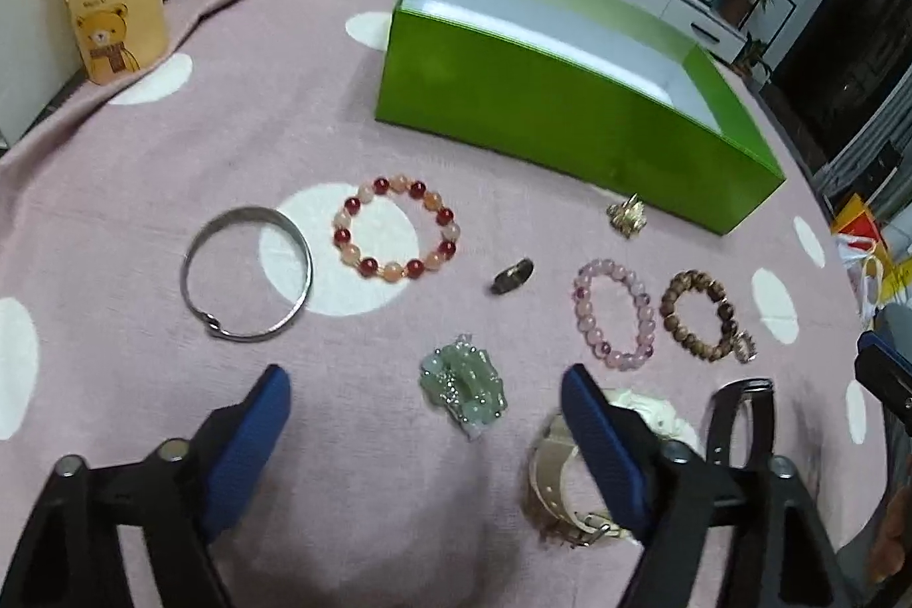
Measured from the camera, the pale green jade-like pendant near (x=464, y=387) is 15.0 centimetres away.
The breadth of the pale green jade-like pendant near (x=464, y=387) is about 2.9 centimetres.
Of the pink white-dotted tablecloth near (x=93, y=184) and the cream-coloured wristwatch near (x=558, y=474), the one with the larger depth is the pink white-dotted tablecloth.
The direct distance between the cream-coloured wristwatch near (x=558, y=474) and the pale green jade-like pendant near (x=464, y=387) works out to 4.9 centimetres.
